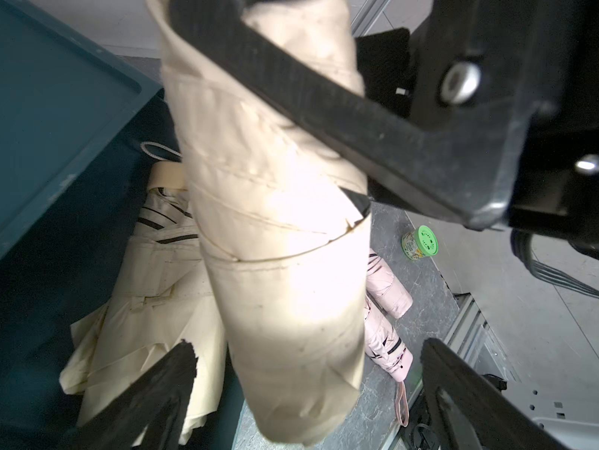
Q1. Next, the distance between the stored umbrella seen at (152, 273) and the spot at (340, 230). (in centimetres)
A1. 13.7

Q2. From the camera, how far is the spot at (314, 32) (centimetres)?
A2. 5.2

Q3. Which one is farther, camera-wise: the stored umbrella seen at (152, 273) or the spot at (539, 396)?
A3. spot at (539, 396)

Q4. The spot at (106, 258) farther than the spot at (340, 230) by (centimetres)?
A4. 12.2

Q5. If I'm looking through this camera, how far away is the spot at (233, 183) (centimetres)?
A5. 5.7

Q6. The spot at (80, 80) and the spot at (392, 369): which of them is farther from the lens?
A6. spot at (392, 369)

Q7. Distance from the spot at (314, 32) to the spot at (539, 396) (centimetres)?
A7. 46.7

